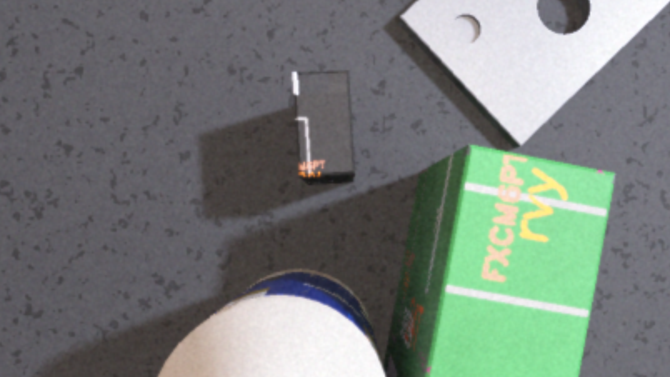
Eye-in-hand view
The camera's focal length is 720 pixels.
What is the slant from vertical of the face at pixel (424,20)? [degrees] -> 90°
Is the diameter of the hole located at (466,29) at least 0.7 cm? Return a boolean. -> true
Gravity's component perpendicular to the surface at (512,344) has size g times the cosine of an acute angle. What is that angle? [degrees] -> 0°
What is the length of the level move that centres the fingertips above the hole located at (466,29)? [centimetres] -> 10.8 cm
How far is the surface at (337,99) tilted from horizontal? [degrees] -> 0°
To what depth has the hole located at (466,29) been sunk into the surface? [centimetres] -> 0.3 cm
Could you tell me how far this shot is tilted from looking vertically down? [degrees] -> 2°
